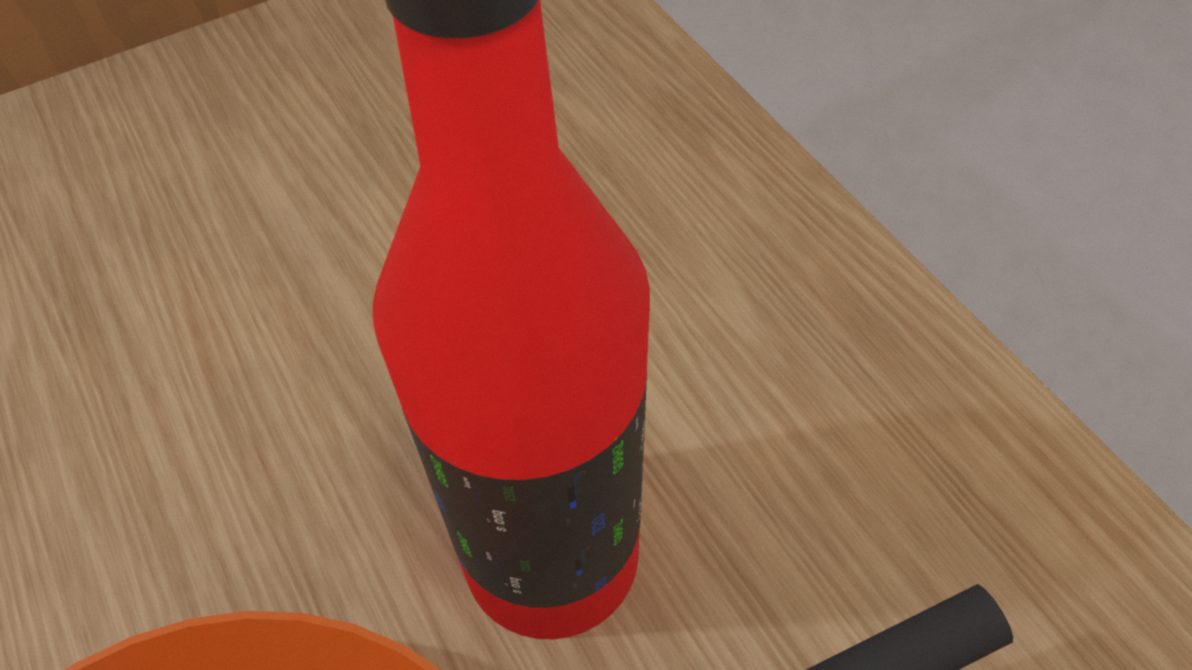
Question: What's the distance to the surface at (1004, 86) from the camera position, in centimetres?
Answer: 163.4 centimetres

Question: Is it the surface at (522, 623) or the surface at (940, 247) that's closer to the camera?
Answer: the surface at (522, 623)

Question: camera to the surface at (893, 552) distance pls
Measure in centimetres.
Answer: 41.4 centimetres

